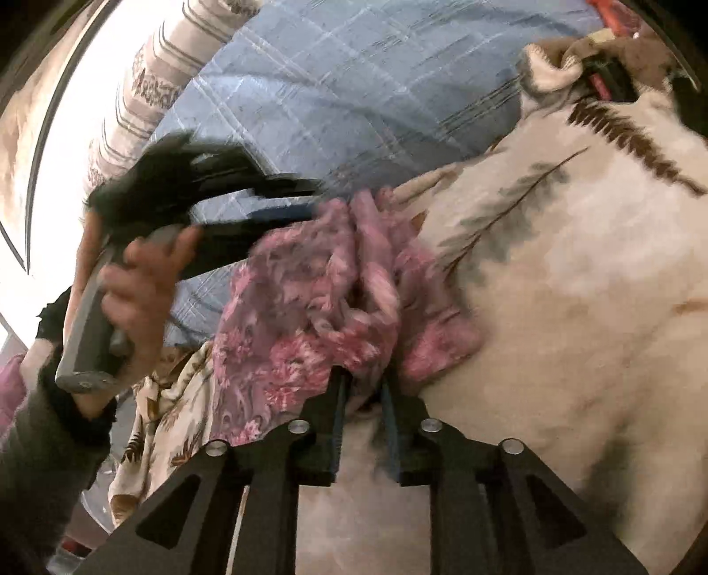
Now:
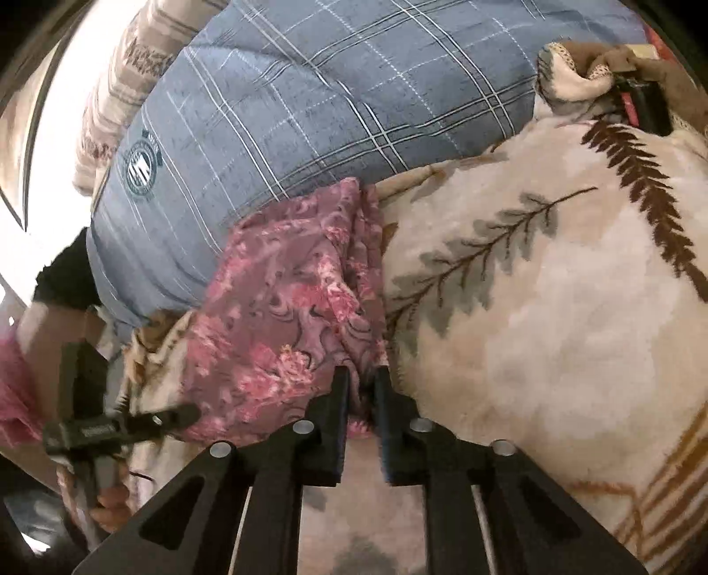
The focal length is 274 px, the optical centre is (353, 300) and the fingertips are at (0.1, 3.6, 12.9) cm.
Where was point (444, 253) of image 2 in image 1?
[482, 219]
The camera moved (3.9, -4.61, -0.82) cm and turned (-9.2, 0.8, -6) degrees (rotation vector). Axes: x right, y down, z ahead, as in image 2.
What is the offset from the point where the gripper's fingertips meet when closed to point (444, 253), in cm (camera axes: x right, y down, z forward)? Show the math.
In image 1: (482, 219)
Lens distortion: too large to triangulate
Depth ≈ 17.1 cm
Right of the camera ≈ 5.9 cm
Down from the camera ≈ -3.1 cm
Offset = (right, down, depth) - fingertips = (5.9, -3.1, 17.1) - (0.1, 3.6, 12.9) = (5.8, -6.7, 4.2) cm
Between the fingers? no
